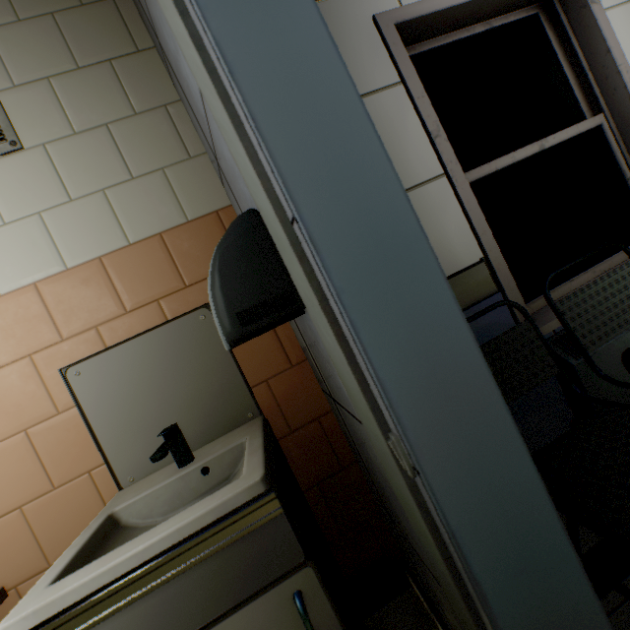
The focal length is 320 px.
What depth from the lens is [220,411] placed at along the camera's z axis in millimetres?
1299

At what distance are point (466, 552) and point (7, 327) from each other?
1614mm

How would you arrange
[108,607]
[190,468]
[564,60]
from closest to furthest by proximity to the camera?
[108,607]
[190,468]
[564,60]

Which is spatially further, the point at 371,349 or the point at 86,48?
the point at 86,48

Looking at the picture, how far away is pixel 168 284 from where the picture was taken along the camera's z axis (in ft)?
4.29

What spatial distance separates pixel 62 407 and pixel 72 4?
65.0 inches

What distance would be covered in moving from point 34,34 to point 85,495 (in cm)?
185

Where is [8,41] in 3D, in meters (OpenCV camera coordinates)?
(-1.23, -1.09, 1.26)

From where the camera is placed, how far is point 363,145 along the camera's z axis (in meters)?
0.56

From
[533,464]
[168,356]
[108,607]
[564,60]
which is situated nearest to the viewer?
[533,464]

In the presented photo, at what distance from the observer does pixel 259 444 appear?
0.96 metres

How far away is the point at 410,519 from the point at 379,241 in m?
0.61

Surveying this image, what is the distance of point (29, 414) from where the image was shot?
3.91 feet

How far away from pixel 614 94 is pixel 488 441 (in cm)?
245

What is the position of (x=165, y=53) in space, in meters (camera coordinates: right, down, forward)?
(-0.53, -0.94, 1.13)

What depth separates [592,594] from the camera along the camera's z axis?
1.90ft

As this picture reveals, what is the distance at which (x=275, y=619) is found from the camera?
76cm

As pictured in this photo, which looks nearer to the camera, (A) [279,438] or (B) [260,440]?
(B) [260,440]

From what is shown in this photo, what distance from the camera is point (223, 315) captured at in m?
0.77

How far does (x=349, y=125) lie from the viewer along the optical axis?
1.82 feet

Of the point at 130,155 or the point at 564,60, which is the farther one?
the point at 564,60

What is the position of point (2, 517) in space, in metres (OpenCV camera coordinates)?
(-1.15, 0.74, 1.16)

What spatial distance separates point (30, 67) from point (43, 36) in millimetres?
145
